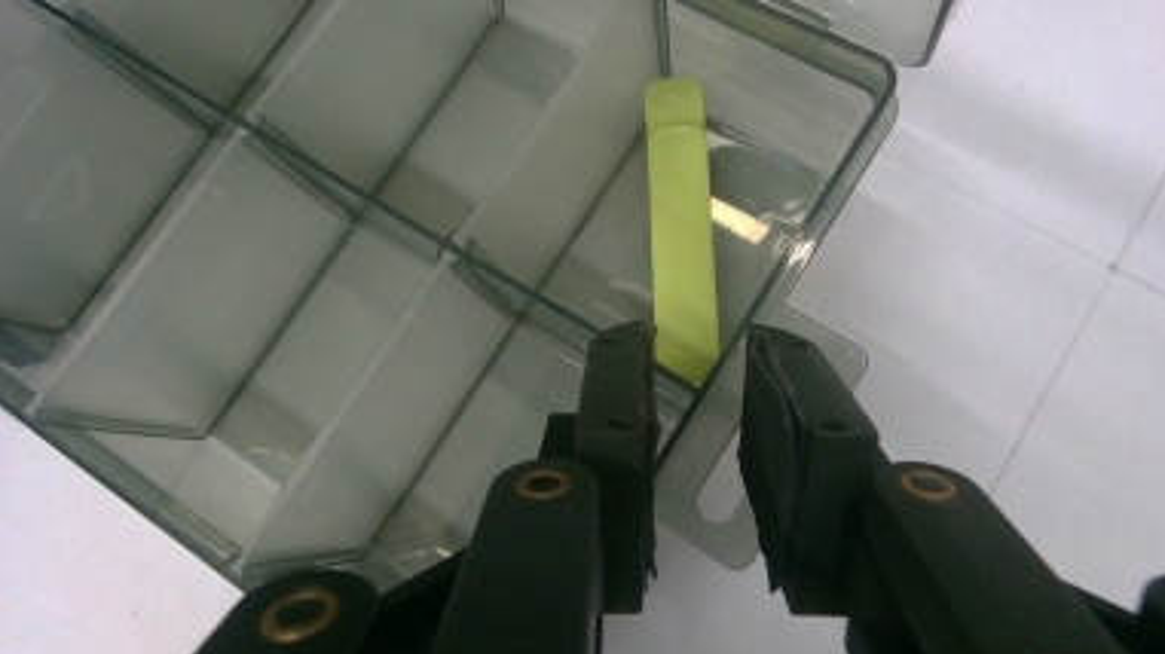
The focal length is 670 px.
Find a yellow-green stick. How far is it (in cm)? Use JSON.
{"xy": [680, 215], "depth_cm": 14.0}
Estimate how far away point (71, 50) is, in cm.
13.2
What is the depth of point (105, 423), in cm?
12.7
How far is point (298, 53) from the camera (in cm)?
12.3
